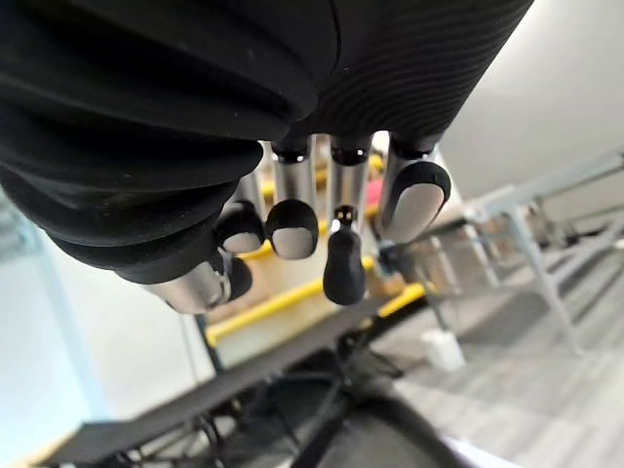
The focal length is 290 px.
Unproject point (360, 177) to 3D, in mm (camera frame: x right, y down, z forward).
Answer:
(22, -28, 120)

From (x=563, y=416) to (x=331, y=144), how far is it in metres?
1.062

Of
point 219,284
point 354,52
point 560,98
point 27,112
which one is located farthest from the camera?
point 560,98

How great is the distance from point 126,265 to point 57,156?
0.140 ft

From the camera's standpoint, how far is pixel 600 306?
1167mm

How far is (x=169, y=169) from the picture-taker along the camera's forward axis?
55 mm

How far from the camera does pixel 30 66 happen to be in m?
0.034

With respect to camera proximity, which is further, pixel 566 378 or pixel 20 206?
pixel 566 378

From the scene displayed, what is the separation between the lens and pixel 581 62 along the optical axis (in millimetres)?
1449

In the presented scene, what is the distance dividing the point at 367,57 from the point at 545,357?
4.387 feet

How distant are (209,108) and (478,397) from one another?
1218mm

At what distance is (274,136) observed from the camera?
0.065 metres

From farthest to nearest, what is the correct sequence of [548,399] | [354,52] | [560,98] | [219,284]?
[560,98] > [548,399] > [219,284] > [354,52]

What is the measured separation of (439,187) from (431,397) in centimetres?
121.6

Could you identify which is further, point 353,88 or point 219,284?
point 219,284

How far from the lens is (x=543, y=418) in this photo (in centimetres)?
79.0

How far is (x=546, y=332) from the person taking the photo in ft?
3.809

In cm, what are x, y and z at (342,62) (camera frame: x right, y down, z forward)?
(0.8, -4.0, 6.4)

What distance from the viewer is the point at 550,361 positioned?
0.995 metres

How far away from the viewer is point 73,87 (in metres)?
0.037

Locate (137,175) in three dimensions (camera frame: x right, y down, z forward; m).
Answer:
(-0.030, -0.012, 0.052)

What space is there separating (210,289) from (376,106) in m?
0.088

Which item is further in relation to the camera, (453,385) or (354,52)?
(453,385)
